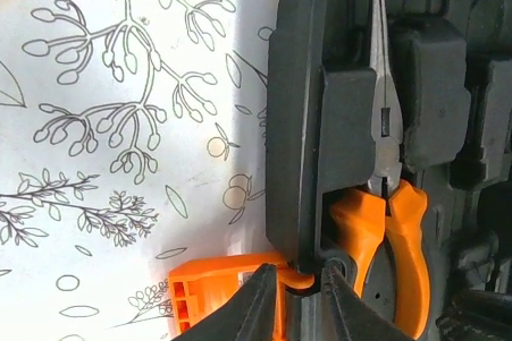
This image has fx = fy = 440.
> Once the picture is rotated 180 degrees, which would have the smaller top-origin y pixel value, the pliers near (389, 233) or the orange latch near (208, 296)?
the orange latch
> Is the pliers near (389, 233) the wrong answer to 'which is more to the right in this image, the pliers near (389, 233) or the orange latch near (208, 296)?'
no
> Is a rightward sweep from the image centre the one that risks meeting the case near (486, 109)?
yes
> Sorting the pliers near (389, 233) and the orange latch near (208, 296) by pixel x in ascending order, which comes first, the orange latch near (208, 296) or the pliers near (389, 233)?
the orange latch
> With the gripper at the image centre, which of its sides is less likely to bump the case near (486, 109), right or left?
left
